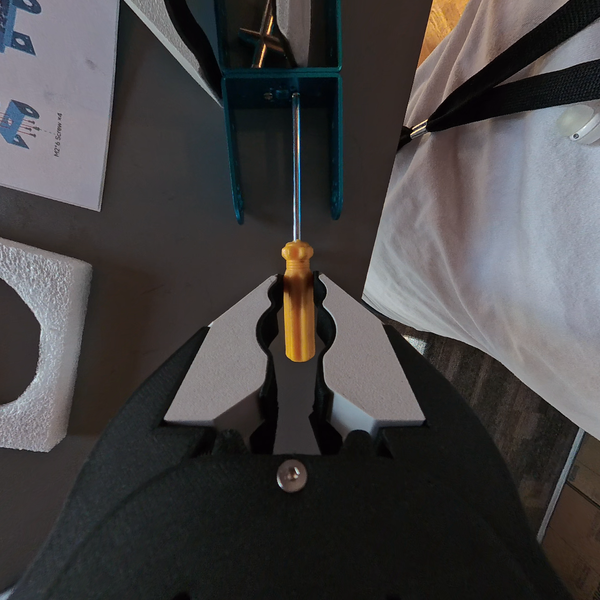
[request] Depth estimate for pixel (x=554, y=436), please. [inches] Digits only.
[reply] 65.2
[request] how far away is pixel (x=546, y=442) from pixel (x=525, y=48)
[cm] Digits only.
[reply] 239.1
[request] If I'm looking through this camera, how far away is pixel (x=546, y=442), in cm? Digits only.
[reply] 165.6
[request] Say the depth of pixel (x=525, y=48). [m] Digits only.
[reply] 0.130
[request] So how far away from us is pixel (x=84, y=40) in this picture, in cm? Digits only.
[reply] 12.6
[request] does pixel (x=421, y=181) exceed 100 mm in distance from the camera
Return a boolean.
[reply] true
